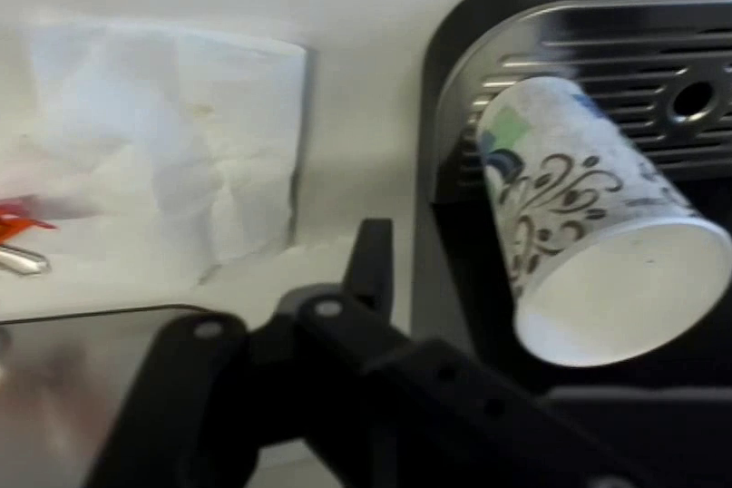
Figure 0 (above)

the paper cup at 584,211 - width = 7.9 centimetres.
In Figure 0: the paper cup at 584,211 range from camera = 24.3 centimetres.
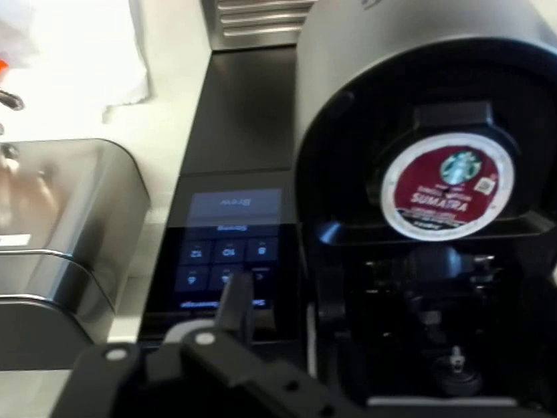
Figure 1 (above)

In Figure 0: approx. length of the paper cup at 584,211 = 12.5 centimetres.
